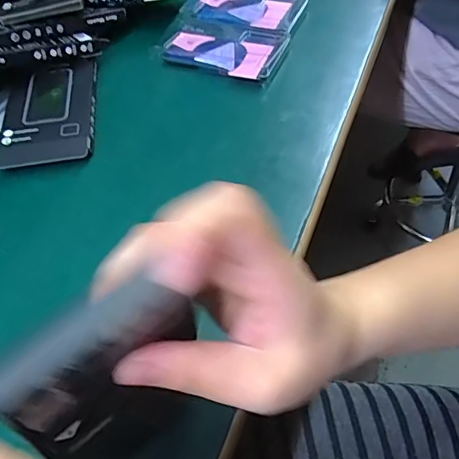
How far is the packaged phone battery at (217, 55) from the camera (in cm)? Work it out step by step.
Edges: (164, 42), (281, 61)
Physical size ~ 12.1 cm
Size in pixels = sqrt((281 - 164)**2 + (61 - 42)**2) = 119 px
Focal length ~ 480 px
Depth = focal length * physical size / size in pixels = 480 * 12.1 / 119 = 48.8 cm
